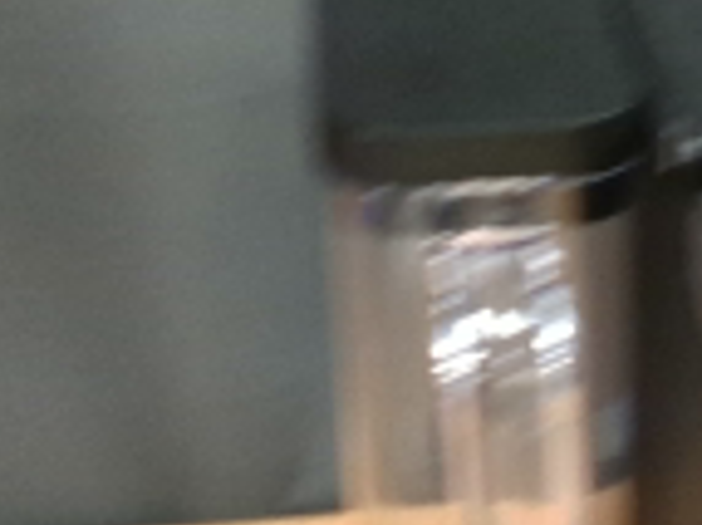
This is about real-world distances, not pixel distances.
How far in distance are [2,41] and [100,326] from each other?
0.424 feet

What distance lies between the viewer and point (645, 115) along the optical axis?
1.117 ft

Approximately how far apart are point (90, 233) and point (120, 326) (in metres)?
0.045

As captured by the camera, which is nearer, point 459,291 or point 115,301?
point 459,291

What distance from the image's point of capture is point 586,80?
0.347 m

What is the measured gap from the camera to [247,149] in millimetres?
602

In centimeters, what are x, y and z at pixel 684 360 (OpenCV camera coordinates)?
(7.6, 2.2, 33.8)

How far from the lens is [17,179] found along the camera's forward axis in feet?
1.983

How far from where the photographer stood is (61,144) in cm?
59.8

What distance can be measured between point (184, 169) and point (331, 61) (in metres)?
0.250

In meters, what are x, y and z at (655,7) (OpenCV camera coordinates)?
(0.079, -0.066, 0.382)

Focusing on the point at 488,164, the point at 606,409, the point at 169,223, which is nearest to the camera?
the point at 488,164

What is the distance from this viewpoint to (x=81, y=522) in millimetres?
686

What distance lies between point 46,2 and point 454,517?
0.294 meters

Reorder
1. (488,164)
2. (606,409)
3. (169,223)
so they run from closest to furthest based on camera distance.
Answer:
(488,164)
(606,409)
(169,223)

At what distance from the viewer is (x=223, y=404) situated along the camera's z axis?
661 mm

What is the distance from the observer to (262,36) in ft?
1.900

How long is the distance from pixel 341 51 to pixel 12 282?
11.79 inches

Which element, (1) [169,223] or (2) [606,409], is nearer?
(2) [606,409]

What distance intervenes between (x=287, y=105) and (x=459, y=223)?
0.262m

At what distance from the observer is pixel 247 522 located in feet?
2.218

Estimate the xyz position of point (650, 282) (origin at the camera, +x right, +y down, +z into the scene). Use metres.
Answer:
(0.072, 0.005, 0.356)

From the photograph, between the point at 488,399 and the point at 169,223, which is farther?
the point at 169,223
